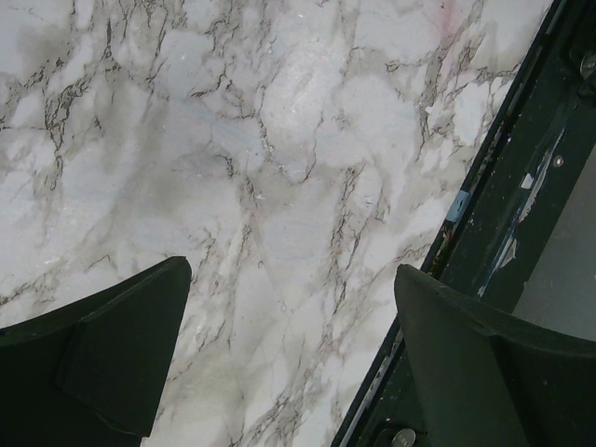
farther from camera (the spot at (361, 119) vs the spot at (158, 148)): spot at (361, 119)
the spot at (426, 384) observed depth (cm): 11.0
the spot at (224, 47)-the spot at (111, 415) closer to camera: spot at (111, 415)
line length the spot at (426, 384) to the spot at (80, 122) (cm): 22.8
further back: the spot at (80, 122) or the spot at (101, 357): spot at (80, 122)
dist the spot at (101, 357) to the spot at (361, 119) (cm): 25.3
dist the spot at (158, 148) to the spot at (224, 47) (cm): 7.9
